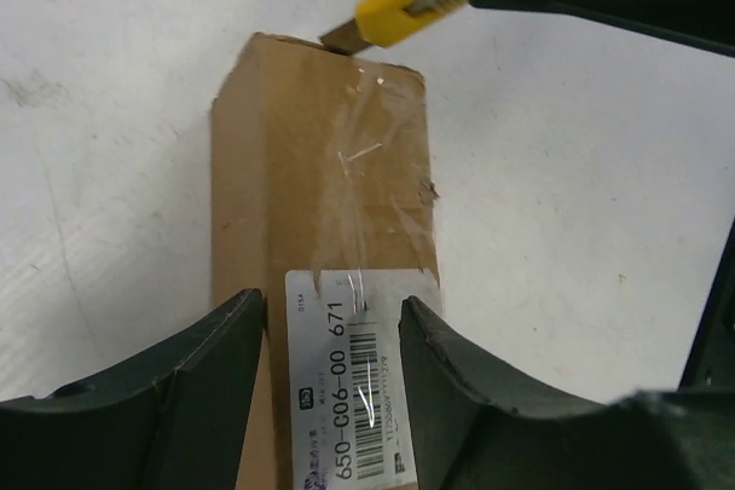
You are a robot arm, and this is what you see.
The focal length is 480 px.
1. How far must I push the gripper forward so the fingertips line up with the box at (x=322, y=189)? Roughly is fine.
About 4cm along the axis.
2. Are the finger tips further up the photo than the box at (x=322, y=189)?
No.
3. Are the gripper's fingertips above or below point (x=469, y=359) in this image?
The gripper's fingertips appear above point (x=469, y=359) in the image.
